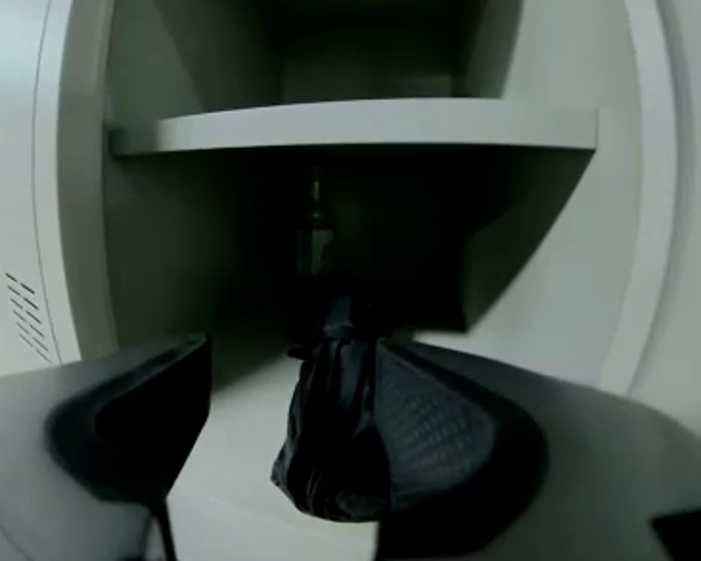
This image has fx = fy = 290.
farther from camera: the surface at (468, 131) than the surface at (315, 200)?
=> No.
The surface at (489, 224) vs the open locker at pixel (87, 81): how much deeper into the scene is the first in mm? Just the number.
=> 188
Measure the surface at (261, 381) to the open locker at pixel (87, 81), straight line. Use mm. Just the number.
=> 252
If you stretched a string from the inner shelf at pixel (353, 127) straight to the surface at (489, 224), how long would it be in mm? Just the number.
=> 207
